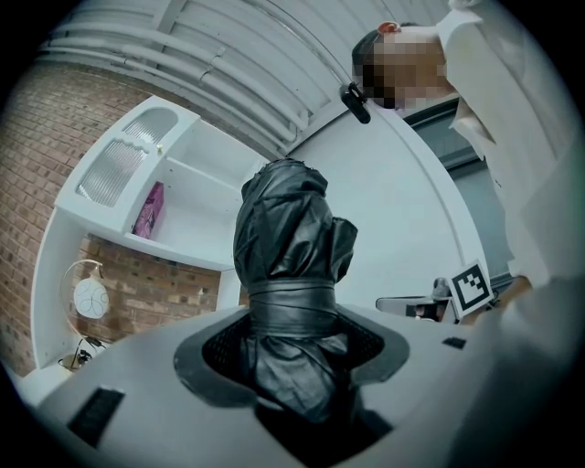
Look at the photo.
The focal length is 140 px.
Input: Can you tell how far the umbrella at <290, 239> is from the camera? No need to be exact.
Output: 0.09 m
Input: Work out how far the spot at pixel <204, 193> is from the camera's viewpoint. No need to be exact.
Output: 0.61 m
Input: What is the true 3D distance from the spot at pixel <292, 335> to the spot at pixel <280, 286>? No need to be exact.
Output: 0.03 m
